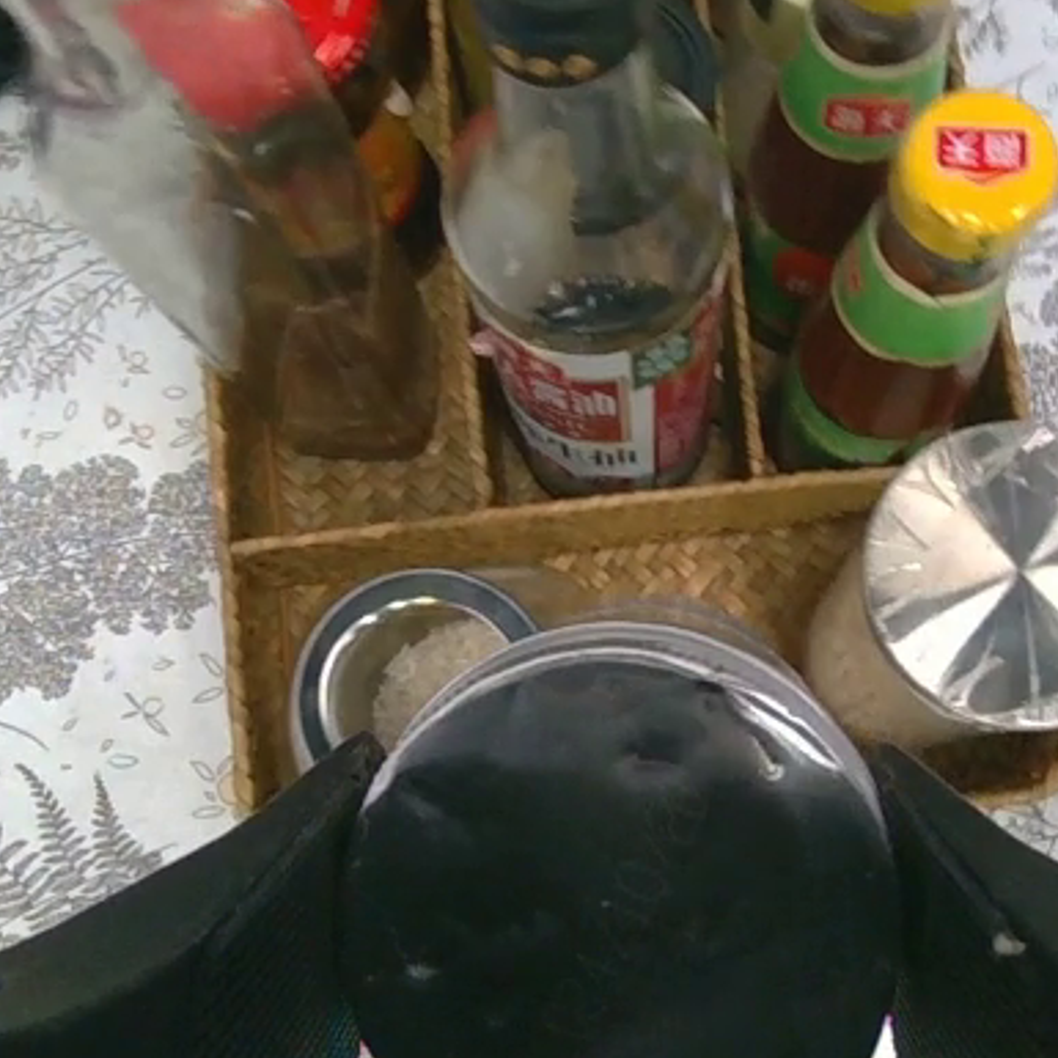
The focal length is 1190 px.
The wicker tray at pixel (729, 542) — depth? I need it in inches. 16.4
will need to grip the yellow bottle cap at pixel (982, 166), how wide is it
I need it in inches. 1.4
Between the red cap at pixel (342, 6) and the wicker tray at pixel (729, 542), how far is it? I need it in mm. 205
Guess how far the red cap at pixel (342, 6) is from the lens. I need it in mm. 303
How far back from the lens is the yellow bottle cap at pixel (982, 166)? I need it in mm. 235
